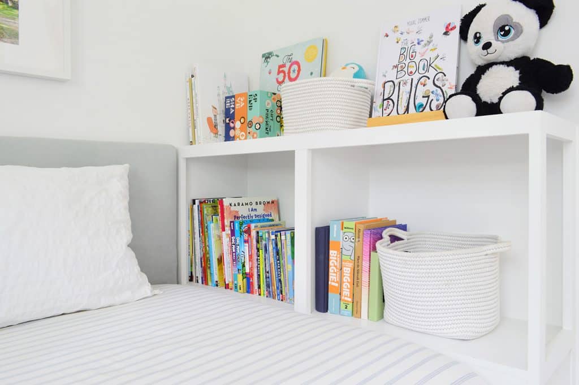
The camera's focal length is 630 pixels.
farthest of the navy blue book @ (321, 267) and the white rope basket @ (441, 282) ... the navy blue book
the white rope basket @ (441, 282) / the navy blue book @ (321, 267) distance ... 37 centimetres
measured distance the point at (439, 293) to the point at (40, 25) ... 134 centimetres
depth to the point at (439, 293) ... 152 centimetres
viewer distance to the point at (140, 226) ... 202 centimetres
the point at (40, 25) depth (from camera) ... 182 centimetres
